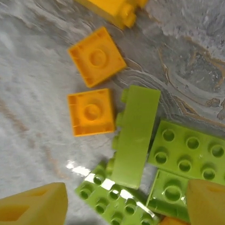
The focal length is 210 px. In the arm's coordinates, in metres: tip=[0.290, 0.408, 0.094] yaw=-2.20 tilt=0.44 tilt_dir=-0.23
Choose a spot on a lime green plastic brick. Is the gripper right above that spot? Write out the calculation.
Lime green plastic brick: pixel (135, 135)
Spot straight below the gripper: (137, 165)
Error right in the picture ~ 0.000 m
Error up in the picture ~ 0.019 m
Picture right, in the arm's axes = (cos(yaw), sin(yaw)) = (cos(-2.20), sin(-2.20)) = (-0.589, -0.808)
Picture up, in the arm's axes = (-sin(yaw), cos(yaw)) = (0.808, -0.589)
Move = error right * picture right + error up * picture up = 0.000 * (-0.589, -0.808) + 0.019 * (0.808, -0.589) = (0.015, -0.011) m
Goal = tip + move = (0.290, 0.408) + (0.015, -0.011) = (0.305, 0.397) m
Distance to move = sqrt(0.015**2 + (-0.011)**2) = 0.019 m
Lined up (within 0.02 m)? 0.019 < 0.02, so yes
